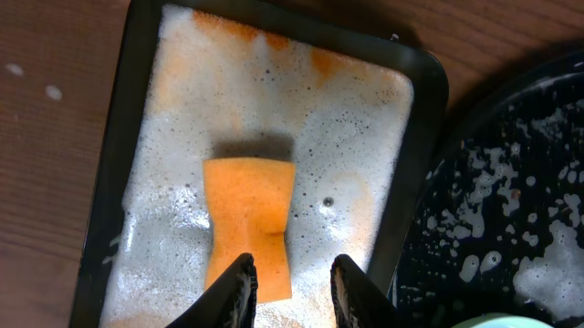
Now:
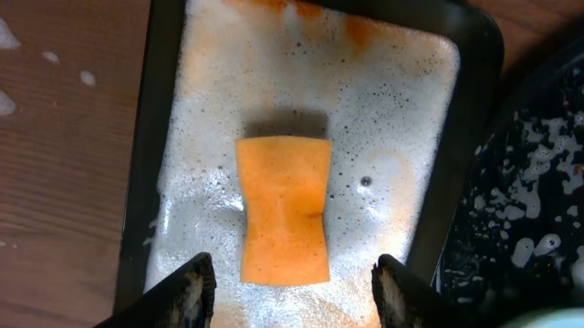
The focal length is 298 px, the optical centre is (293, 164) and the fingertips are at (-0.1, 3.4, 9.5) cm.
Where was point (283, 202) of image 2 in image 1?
[248, 221]
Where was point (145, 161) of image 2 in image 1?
[111, 178]
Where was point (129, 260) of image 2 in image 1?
[88, 278]
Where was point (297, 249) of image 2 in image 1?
[260, 266]
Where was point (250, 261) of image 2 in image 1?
[214, 278]
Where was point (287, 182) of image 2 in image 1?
[253, 202]
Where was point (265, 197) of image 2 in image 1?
[230, 216]
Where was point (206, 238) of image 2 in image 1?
[171, 255]
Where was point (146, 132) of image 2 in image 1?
[113, 150]
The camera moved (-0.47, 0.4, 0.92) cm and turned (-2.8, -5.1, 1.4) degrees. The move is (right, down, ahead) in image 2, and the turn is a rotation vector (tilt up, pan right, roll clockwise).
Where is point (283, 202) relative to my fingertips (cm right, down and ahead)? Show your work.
Same point in image 1: (248, 221)
Lens distortion: small
Corrected for the turn = (248, 221) rotated by (2.8, 5.1, -1.4) degrees = (276, 206)
Disparity in x = 276 - 283 = -7 px, too small to triangulate
Estimated depth: about 17.2 cm
Right of the camera = (x - centre x) * depth / focal length = (283 - 293) * 17.2 / 298 = -0.6 cm
Down from the camera = (y - centre y) * depth / focal length = (202 - 164) * 17.2 / 298 = 2.2 cm
From the fingertips = (right, down, depth) - fingertips = (-0.6, 2.2, 17.2) - (-0.1, 3.4, 9.5) = (-0.5, -1.2, 7.7) cm
Between the fingers? no
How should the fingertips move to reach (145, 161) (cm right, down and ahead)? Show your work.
Same point in image 1: (111, 178)
Lens distortion: small
Corrected for the turn = (111, 178) rotated by (2.8, 5.1, -1.4) degrees = (146, 167)
Disparity in y = 167 - 161 = 6 px, too small to triangulate
Estimated depth: about 18.2 cm
Right of the camera = (x - centre x) * depth / focal length = (145 - 293) * 18.2 / 298 = -9.0 cm
Down from the camera = (y - centre y) * depth / focal length = (161 - 164) * 18.2 / 298 = -0.2 cm
From the fingertips = (right, down, depth) - fingertips = (-9.0, -0.2, 18.2) - (-0.1, 3.4, 9.5) = (-8.9, -3.6, 8.7) cm
Between the fingers? no
